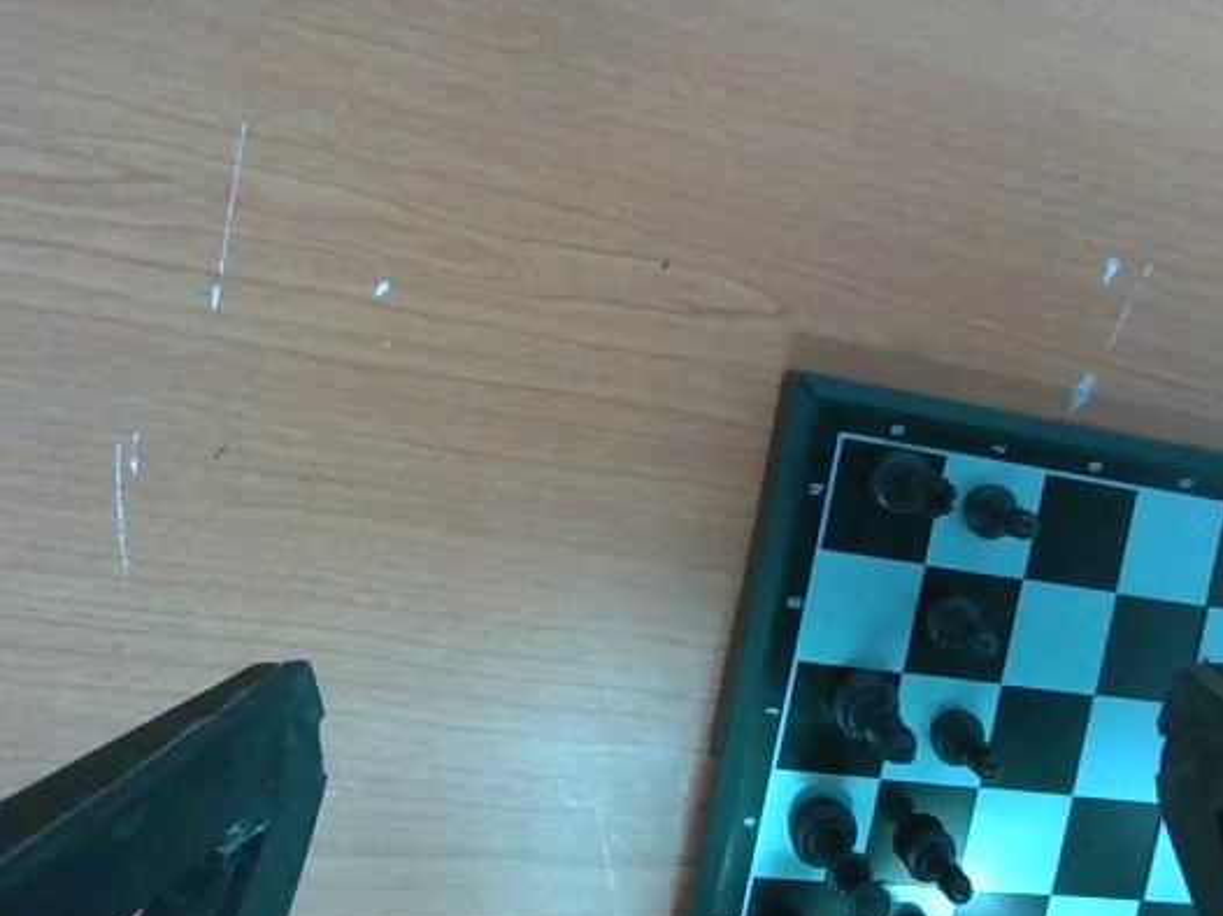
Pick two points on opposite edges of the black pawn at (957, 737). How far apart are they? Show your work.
Real size ≈ 1.8 cm
Edges: (947, 710), (971, 770)
Size in the image = √((971 − 947)² + (770 − 710)²) = 65 px
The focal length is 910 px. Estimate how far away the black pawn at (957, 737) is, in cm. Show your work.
Distance from the camera = focal length × real size ÷ size in the image = 910 × 1.8 ÷ 65 = 25.2 cm
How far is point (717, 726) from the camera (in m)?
0.261
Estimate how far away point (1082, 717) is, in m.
0.272
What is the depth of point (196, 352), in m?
0.228
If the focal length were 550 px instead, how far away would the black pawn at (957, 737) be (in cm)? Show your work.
Distance from the camera = focal length × real size ÷ size in the image = 550 × 1.8 ÷ 65 = 15.2 cm
